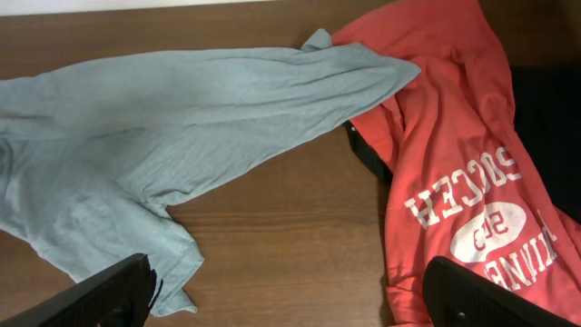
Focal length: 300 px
<question>Give me the fingertip distance to the small red shirt at pixel (x=473, y=213).
a: 742 millimeters
b: 378 millimeters
c: 1455 millimeters</question>
<answer>b: 378 millimeters</answer>
